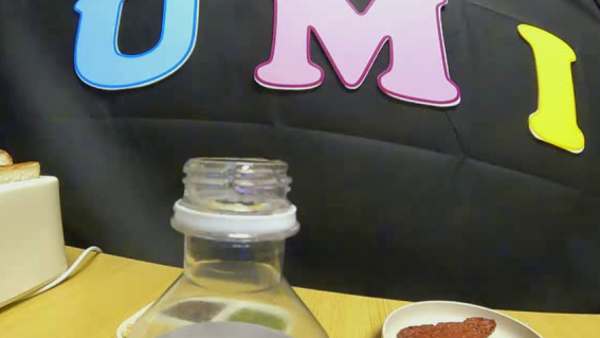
Input: ok so the surface at (19, 77) and the surface at (256, 265), which one is further away from the camera in this shot
Output: surface at (19, 77)
Input: Estimate the camera's range to the surface at (49, 256). Measure in centimeters. No need to be exact. Leave out the unit.
Output: 35
Input: distance the surface at (49, 256) and the surface at (256, 265)
Measure in centimeters. No need to be exact. Leave out the unit.
Output: 42
